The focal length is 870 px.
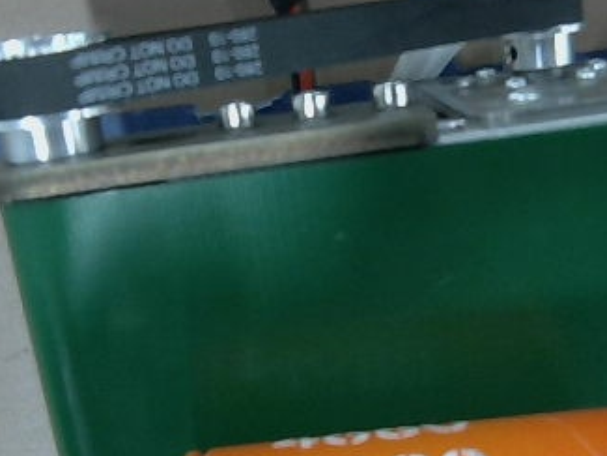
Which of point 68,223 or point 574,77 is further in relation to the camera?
point 574,77

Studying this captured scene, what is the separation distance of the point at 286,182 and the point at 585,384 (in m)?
0.072

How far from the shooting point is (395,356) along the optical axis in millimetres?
165

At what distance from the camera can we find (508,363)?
0.167m

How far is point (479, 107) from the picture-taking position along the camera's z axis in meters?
0.163

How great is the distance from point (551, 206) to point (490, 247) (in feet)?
0.045

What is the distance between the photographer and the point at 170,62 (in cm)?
15.2

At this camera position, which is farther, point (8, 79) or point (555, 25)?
point (555, 25)

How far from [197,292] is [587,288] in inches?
2.92

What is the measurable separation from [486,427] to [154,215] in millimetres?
69

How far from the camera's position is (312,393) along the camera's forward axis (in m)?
0.166

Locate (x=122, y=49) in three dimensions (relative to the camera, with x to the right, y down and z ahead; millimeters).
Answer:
(-31, -31, 150)

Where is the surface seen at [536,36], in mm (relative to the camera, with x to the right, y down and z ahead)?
(49, -40, 179)

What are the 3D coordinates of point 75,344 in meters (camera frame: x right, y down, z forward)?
(-0.041, 0.021, 0.161)

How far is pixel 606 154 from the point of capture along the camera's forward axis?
0.157 m

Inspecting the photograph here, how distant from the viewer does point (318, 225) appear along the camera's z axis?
157mm

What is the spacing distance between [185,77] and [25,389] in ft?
0.404

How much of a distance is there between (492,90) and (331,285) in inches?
2.14

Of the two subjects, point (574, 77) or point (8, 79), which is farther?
point (574, 77)

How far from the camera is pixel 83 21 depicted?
0.214m

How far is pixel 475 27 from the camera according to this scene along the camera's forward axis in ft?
0.564
